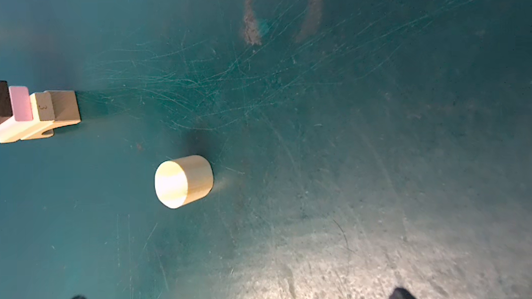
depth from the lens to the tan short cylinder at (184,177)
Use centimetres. about 23 cm
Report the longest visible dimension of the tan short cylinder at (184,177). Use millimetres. about 41 mm
